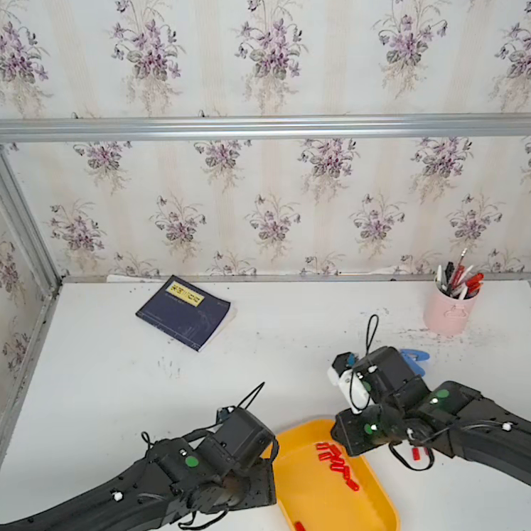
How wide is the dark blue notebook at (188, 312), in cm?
18.1
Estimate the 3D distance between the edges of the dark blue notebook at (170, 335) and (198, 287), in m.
0.130
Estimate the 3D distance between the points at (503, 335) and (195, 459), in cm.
79.8
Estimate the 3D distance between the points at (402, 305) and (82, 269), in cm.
76.1
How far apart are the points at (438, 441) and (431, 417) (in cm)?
3.5
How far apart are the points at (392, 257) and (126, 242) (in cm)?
62.1
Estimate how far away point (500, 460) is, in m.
0.553
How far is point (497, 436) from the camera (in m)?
0.548
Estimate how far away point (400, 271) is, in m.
1.271
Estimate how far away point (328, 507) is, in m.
0.891
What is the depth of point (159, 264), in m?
1.233
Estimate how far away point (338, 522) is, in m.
0.865
